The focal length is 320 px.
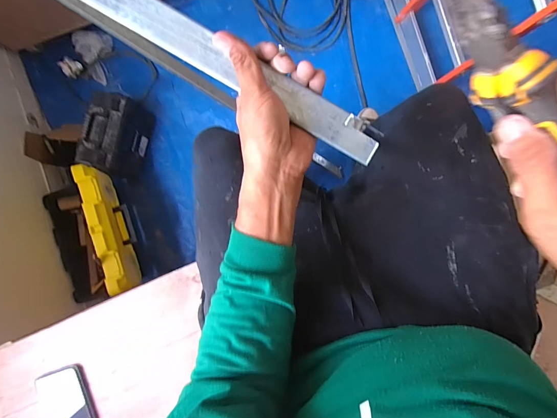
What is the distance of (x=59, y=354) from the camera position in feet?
1.81

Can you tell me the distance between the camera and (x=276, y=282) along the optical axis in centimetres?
32.6

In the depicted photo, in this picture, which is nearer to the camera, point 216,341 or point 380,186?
point 216,341

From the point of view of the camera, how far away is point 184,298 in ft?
1.75

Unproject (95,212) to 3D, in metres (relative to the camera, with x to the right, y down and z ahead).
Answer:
(-0.512, 0.010, 0.927)

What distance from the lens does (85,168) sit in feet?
3.08

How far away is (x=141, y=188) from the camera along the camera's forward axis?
1.24 metres

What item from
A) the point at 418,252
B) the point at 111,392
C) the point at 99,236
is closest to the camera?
the point at 418,252

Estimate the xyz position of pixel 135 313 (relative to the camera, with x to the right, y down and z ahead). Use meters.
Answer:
(-0.244, 0.180, 0.558)

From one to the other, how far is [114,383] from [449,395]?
1.766 feet

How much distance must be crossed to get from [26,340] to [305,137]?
1.901ft

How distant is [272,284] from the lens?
32.0 centimetres

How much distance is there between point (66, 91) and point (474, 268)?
1.39 meters

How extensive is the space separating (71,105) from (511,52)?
1.37 metres

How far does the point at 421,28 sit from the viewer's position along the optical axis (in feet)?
3.72

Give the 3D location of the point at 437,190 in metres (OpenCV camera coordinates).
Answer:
(0.215, -0.025, 0.418)

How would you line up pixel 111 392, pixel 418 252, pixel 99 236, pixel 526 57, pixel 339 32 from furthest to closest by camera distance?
pixel 339 32 → pixel 99 236 → pixel 111 392 → pixel 418 252 → pixel 526 57

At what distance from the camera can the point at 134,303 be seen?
560 mm

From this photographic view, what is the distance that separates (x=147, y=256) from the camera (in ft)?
4.06

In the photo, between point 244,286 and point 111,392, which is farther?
point 111,392

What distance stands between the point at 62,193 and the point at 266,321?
3.769 feet

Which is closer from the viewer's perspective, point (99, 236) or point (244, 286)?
point (244, 286)

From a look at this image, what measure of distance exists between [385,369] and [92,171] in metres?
0.95
